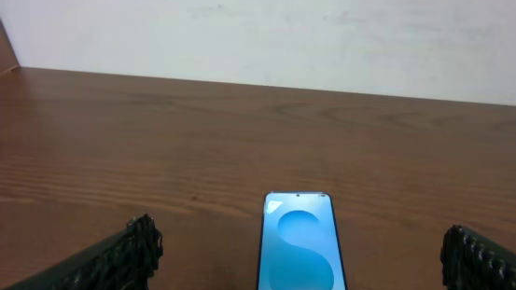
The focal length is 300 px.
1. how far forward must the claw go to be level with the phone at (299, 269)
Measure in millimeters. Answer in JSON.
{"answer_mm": 113}
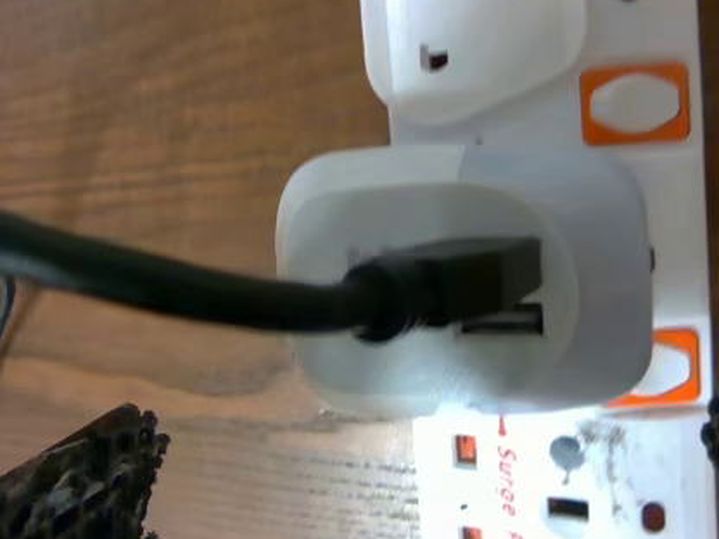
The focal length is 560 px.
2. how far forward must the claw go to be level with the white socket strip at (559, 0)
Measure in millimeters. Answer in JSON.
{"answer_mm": 44}
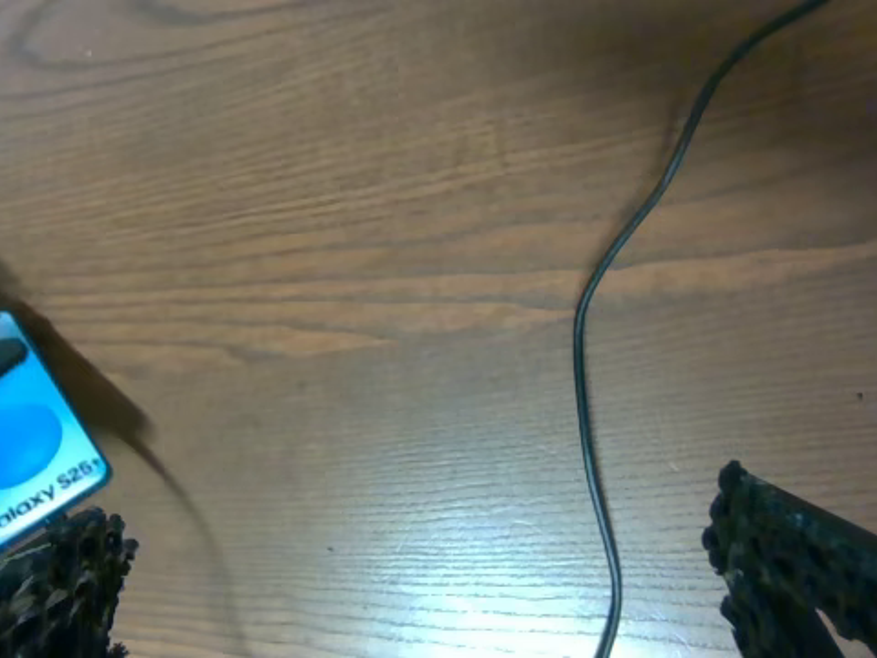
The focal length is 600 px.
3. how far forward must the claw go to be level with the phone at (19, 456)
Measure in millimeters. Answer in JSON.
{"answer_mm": 206}
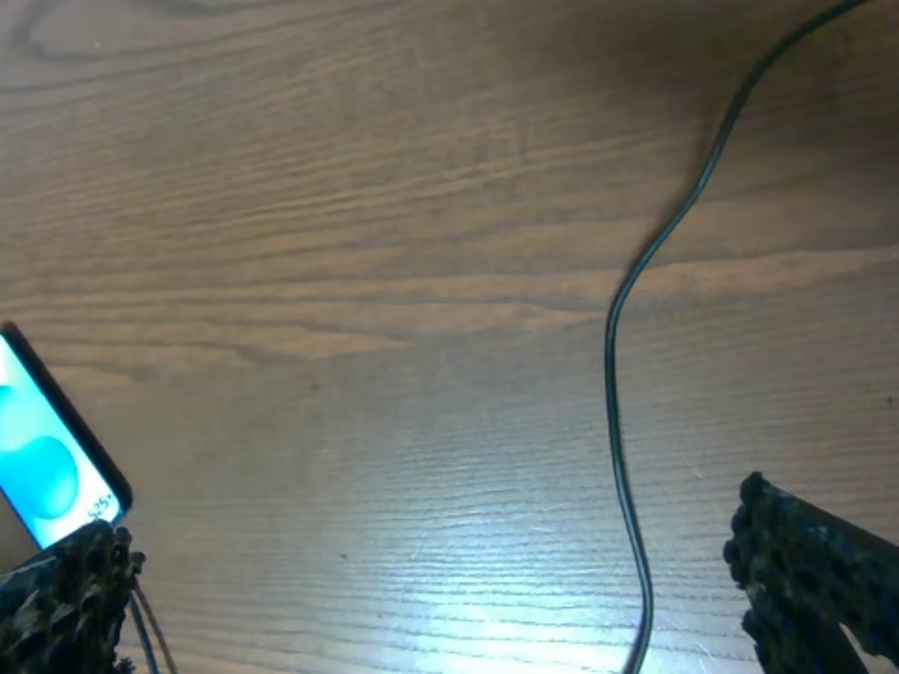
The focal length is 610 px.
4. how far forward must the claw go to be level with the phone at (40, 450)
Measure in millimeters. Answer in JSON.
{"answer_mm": 250}
